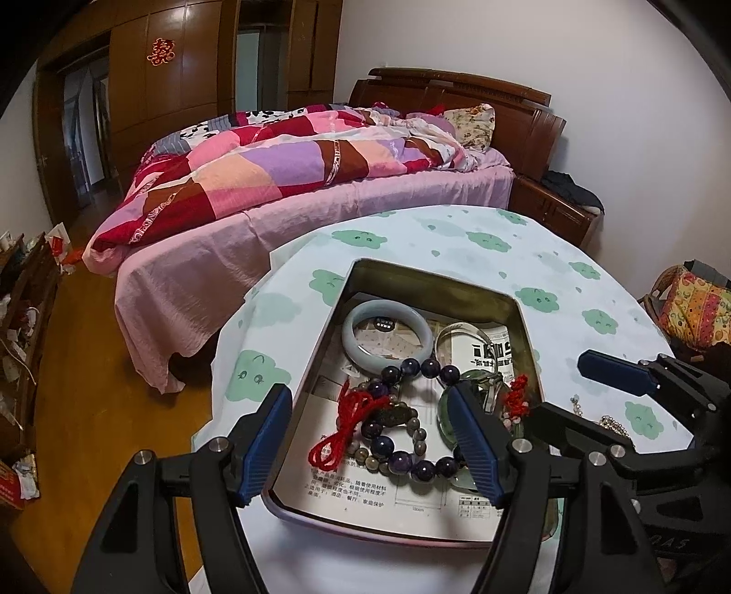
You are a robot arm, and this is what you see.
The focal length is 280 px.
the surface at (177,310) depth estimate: 25.0 inches
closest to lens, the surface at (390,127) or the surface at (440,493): The surface at (440,493)
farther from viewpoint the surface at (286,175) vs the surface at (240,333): The surface at (286,175)
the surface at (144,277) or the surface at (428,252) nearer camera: The surface at (428,252)
